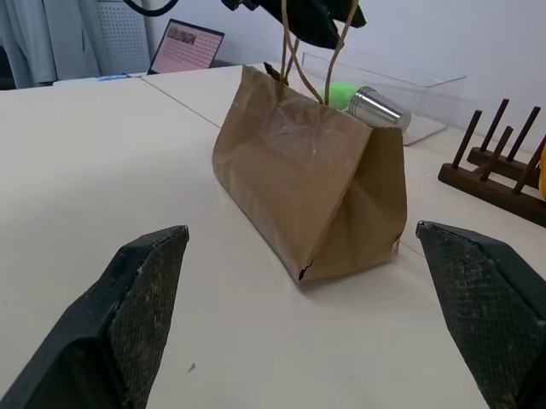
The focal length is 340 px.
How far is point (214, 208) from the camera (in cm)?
34.9
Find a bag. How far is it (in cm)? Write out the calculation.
Location: (316, 176)
Opposite edges: (279, 257), (340, 111)
Size in the image = sqrt((340 - 279)^2 + (257 - 111)^2) = 158 px
Real size ≈ 12.4 cm
Depth = focal length * real size / size in the image = 340 * 12.4 / 158 = 26.7 cm
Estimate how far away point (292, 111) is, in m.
0.28
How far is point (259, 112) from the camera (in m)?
0.32
